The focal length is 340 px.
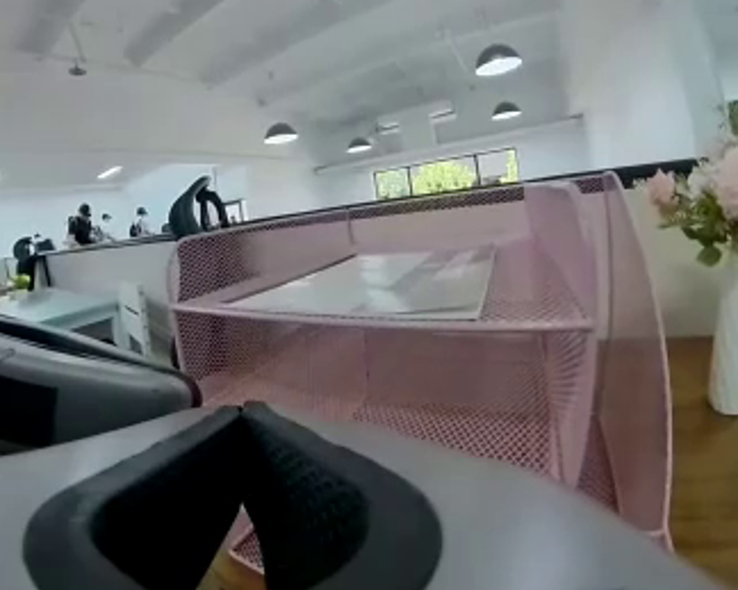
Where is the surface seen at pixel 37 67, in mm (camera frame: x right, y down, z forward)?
(-3883, -2770, 2287)

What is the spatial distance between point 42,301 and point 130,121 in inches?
148.09

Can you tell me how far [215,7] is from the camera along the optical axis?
9.060ft

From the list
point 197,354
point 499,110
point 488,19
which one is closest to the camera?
point 197,354

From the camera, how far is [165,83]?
3.795 meters

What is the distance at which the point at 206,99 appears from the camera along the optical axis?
4.375 m

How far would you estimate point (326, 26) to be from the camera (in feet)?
11.684

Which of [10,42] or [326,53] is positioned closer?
[10,42]

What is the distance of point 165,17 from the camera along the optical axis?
8.608 feet

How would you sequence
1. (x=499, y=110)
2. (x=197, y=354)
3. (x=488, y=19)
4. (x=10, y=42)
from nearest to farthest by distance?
(x=197, y=354), (x=10, y=42), (x=488, y=19), (x=499, y=110)

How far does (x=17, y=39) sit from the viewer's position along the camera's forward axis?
1709mm

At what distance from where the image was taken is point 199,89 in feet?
13.915

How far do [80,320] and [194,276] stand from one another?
1407mm

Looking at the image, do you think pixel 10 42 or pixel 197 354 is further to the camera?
pixel 10 42

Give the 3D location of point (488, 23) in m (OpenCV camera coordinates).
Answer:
(1.930, -3.557, 4.058)

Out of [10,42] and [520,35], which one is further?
[520,35]

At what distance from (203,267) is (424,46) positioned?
5.544 m

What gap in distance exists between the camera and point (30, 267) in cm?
170.9

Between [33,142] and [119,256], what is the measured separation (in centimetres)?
374.6

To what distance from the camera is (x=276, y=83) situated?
4.738 m

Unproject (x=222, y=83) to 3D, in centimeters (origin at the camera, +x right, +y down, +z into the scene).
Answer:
(-199.6, -312.4, 411.5)

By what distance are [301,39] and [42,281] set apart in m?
4.182

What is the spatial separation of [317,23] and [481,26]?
2.324 metres
